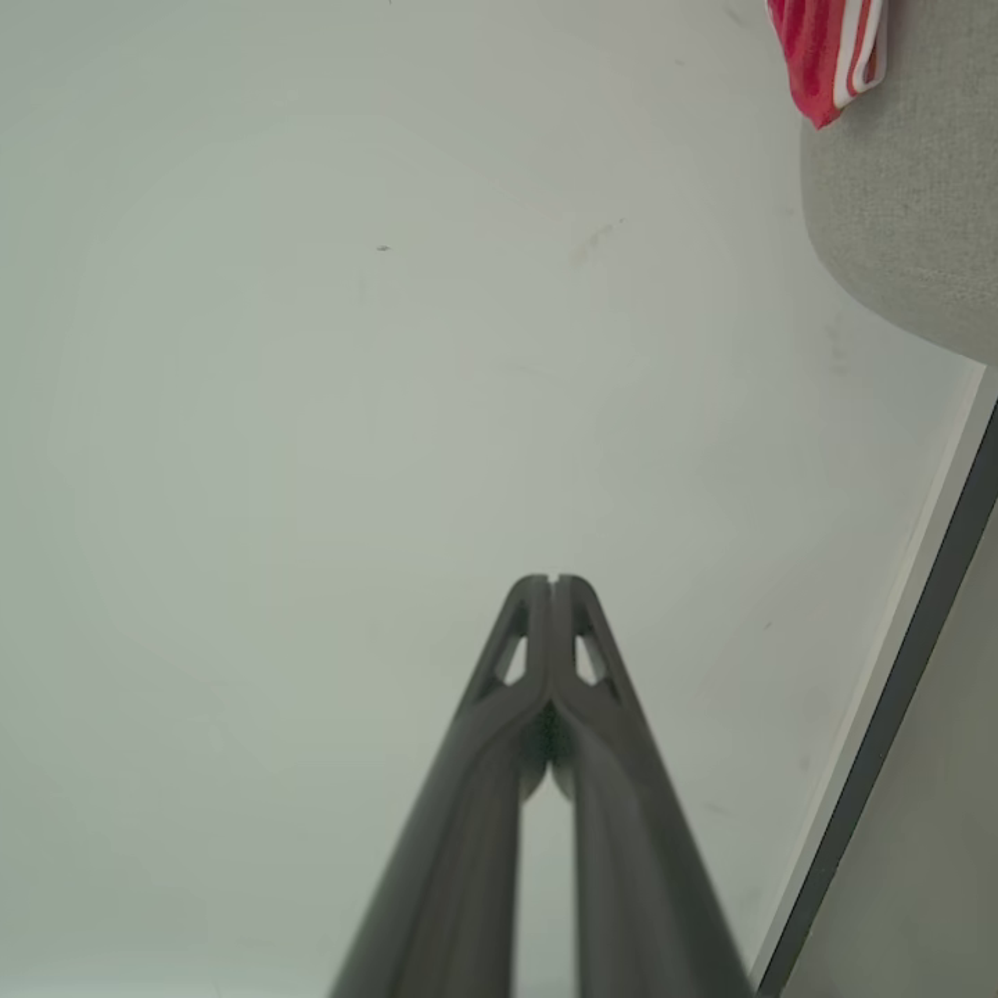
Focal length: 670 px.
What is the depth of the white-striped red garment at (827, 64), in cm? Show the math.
Actual span ≈ 3.8 cm
Opposite edges: (788, 64), (883, 64)
Apparent span = 883 − 788 = 95 px
Depth = focal length × actual span ÷ apparent span = 670 × 3.8 ÷ 95 = 26.8 cm
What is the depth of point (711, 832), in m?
0.864
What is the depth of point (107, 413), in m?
0.575
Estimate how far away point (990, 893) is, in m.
0.639
